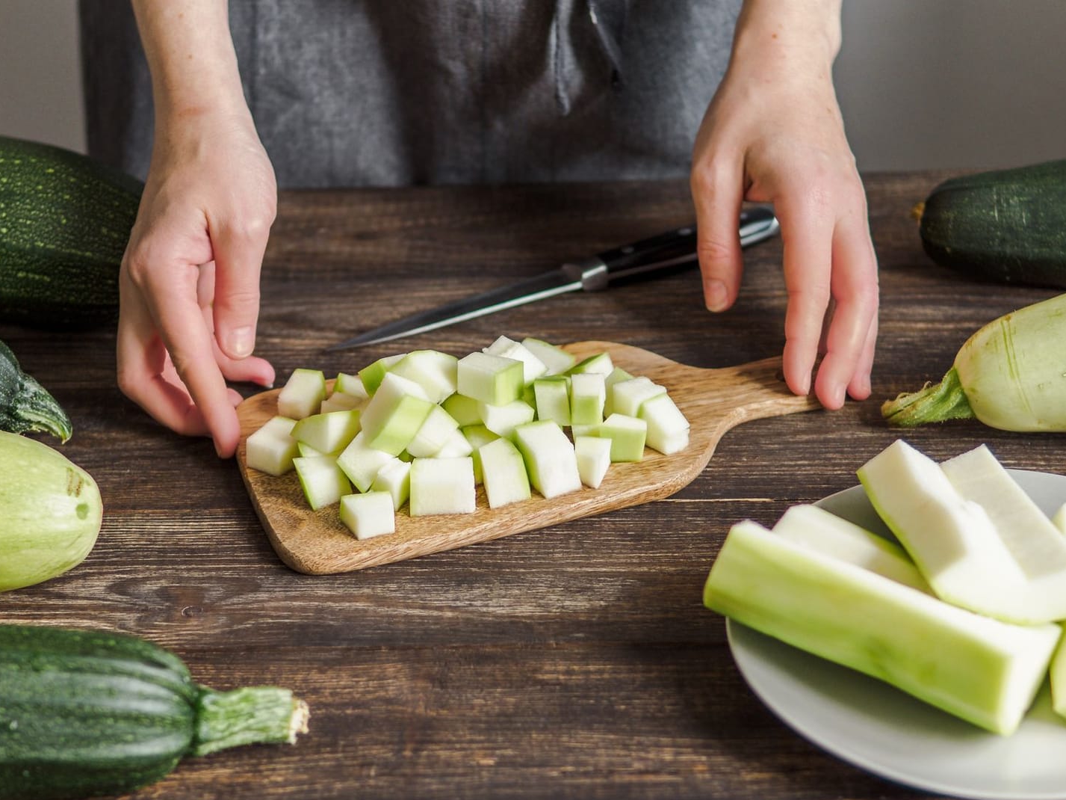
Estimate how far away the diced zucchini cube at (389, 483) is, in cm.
101.2
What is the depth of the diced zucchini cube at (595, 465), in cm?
101.9
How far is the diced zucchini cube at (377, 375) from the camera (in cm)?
104.8
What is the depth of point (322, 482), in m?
1.020
